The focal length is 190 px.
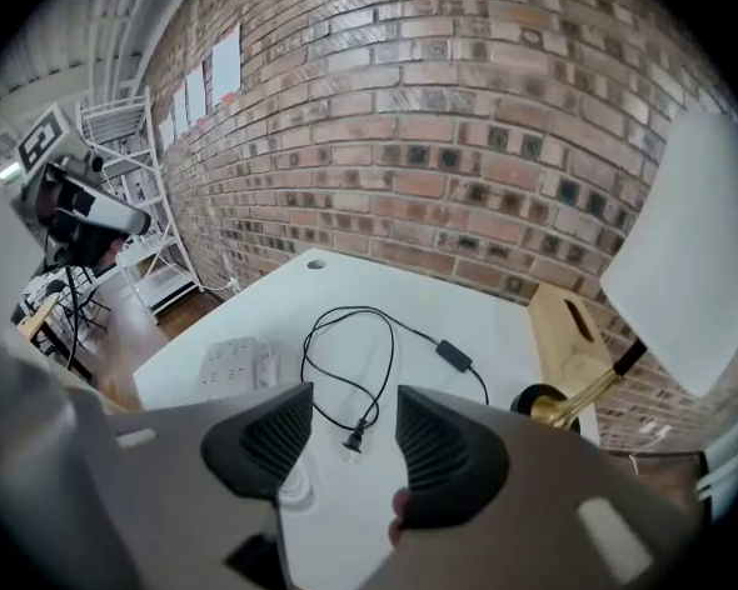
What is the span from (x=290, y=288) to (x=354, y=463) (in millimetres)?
377

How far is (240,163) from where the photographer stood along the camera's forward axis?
0.540m

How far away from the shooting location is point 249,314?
1.155ft

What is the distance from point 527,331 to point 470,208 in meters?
0.295

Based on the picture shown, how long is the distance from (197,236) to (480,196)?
1.661m

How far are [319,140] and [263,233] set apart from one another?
1.486 feet

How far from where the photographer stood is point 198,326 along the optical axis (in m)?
0.309

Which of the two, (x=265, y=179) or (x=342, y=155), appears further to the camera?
(x=265, y=179)

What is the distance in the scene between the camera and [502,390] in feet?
0.801

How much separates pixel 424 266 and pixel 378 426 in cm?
39.6

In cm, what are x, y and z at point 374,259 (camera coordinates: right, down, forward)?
(1.7, -10.5, 54.7)

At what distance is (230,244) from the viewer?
860mm

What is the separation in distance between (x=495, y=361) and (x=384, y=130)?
0.518 metres

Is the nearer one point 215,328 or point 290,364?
point 290,364

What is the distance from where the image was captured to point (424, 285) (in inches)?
18.17

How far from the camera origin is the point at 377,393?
0.808 feet

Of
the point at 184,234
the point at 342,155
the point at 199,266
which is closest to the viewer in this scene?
the point at 342,155

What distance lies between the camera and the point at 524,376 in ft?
0.853

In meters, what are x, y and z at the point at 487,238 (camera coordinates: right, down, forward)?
(0.269, -0.128, 0.383)

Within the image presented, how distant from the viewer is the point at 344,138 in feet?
1.249

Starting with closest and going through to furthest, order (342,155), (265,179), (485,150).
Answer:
1. (485,150)
2. (342,155)
3. (265,179)

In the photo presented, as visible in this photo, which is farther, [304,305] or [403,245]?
[403,245]

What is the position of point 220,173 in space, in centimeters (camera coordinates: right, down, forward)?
(-65.6, -54.9, 60.9)
